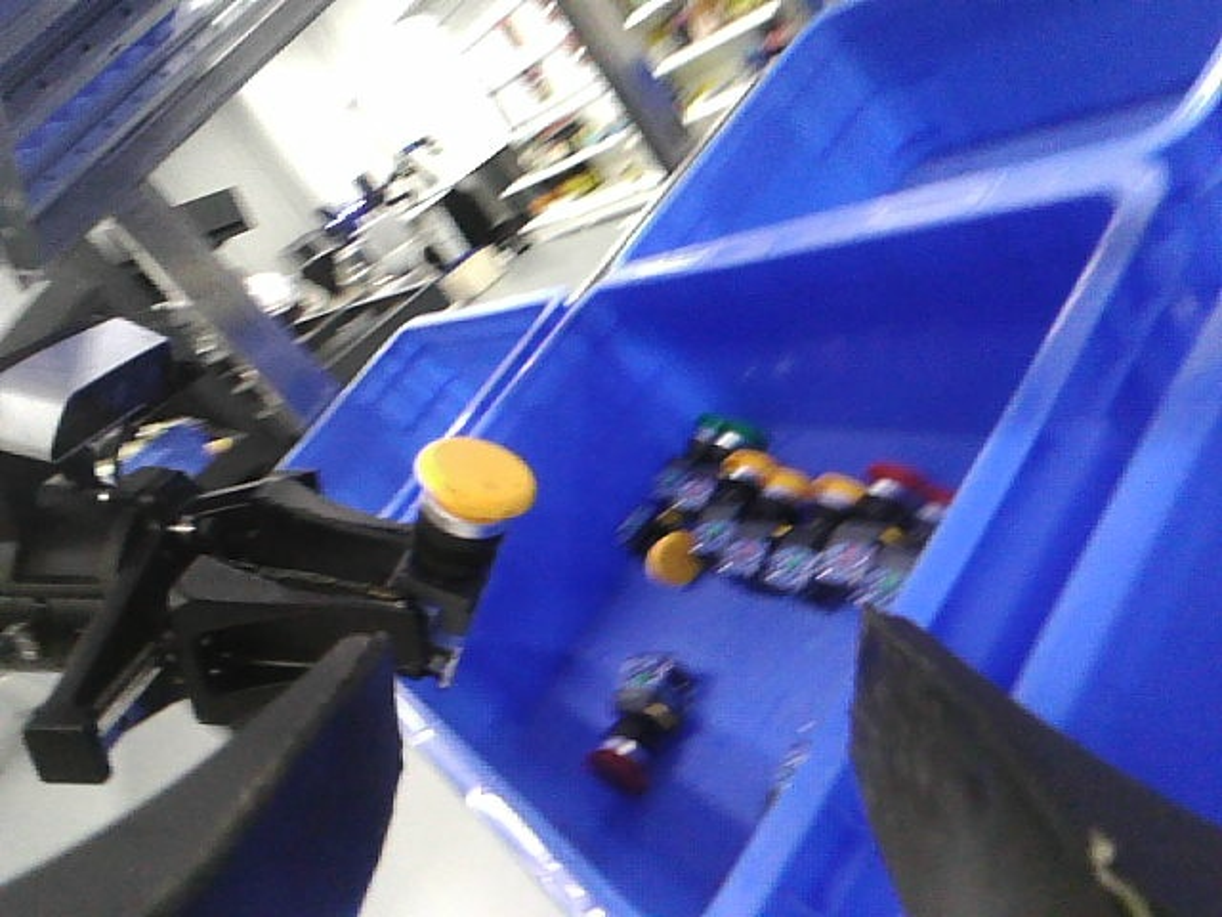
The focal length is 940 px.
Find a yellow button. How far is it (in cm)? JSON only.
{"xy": [478, 478], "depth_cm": 28.7}
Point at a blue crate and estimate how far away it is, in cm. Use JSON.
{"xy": [447, 363], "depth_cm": 106.1}
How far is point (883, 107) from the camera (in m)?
0.812
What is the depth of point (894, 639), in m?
0.103
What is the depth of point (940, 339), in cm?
48.9
